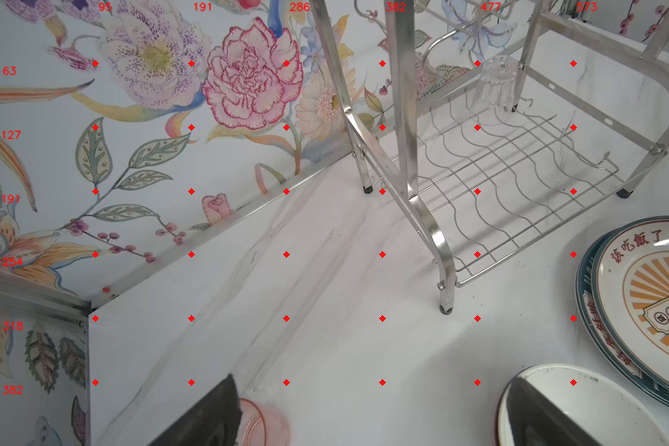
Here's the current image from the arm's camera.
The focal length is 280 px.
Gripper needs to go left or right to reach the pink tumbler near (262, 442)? The pink tumbler near (262, 442) lies to the gripper's left.
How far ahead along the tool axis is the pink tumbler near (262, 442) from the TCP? The fingertips would draw level with the pink tumbler near (262, 442) after a forward move of 12.8 cm.
